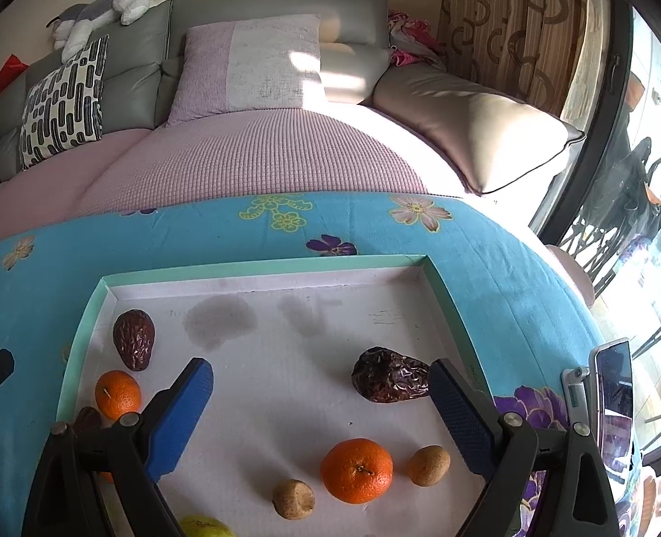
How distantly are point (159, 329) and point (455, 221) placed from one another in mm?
342

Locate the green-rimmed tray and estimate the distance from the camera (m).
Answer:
(265, 267), 0.213 m

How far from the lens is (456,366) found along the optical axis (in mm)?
182

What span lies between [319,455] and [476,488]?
0.11 metres

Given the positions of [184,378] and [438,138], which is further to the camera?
[438,138]

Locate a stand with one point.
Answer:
(576, 397)

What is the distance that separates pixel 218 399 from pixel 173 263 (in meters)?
0.15

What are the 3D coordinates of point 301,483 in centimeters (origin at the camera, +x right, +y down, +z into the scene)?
(-1.4, 11.4, 11.6)

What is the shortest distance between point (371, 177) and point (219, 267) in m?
0.28

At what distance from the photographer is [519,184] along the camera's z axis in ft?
1.31

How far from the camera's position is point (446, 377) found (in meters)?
0.09

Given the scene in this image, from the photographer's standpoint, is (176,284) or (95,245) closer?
(176,284)

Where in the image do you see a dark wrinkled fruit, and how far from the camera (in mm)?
(388, 380), 150 mm

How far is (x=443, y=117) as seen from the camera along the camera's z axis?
0.49 meters

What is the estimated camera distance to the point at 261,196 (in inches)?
12.91

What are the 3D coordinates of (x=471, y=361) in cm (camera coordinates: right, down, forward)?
(10.0, 6.4, 17.2)

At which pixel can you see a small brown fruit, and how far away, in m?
(294, 499), 0.106 m

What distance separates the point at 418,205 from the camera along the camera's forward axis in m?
0.34

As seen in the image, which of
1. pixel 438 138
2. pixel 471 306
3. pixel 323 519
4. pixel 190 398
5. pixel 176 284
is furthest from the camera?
pixel 438 138

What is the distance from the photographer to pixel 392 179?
0.41 metres

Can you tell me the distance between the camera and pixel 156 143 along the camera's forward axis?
1.527 feet
